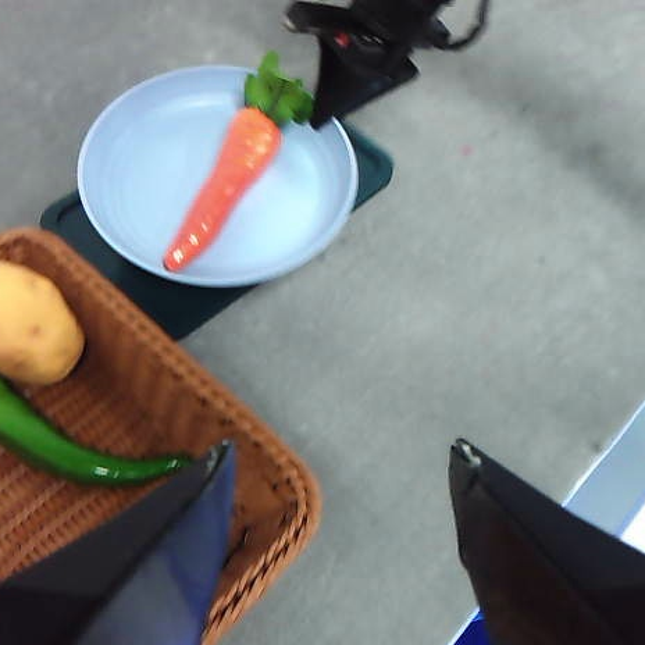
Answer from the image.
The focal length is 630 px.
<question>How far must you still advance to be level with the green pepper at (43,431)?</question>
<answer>Looks like 22.1 centimetres.</answer>
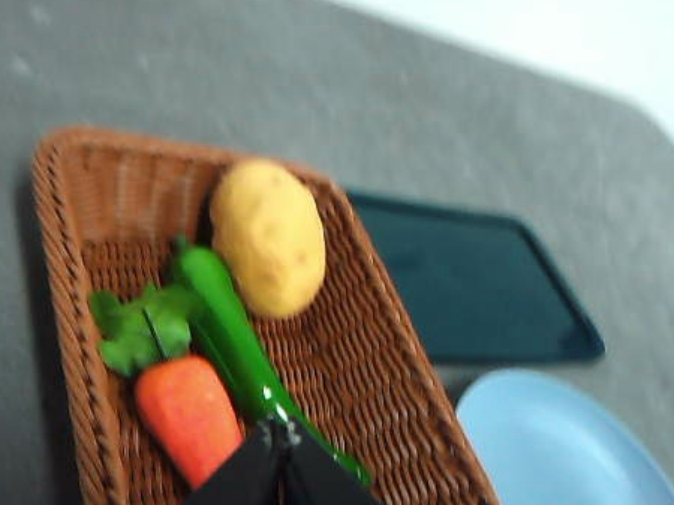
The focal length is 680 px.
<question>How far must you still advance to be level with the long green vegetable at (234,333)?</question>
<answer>Looks like 20.8 centimetres.</answer>
